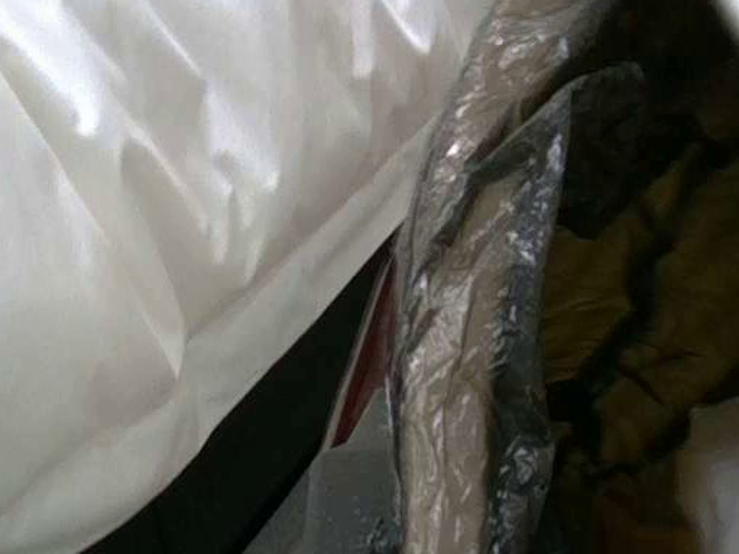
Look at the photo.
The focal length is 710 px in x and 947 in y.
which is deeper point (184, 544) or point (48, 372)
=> I think point (184, 544).
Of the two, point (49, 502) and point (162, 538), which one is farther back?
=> Probably point (162, 538).
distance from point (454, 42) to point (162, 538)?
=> Roughly 323 mm.
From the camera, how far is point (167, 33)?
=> About 336 mm from the camera.
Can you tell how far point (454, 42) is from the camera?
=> Approximately 522 mm.
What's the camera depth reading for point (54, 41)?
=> Roughly 278 mm.
